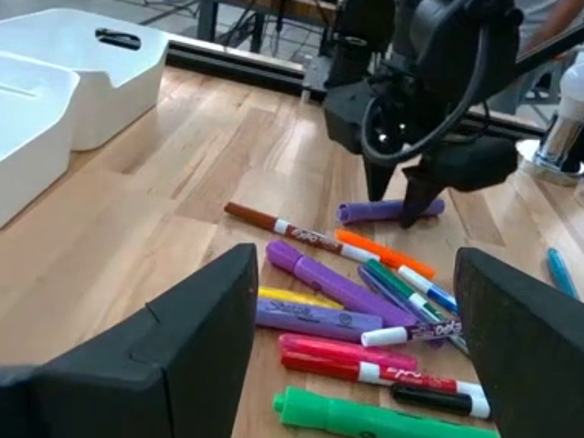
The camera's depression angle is 32 degrees.
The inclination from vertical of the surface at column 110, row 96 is 4 degrees.
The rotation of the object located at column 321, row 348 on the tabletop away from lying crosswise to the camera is 2 degrees.
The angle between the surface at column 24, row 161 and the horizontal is 86 degrees.
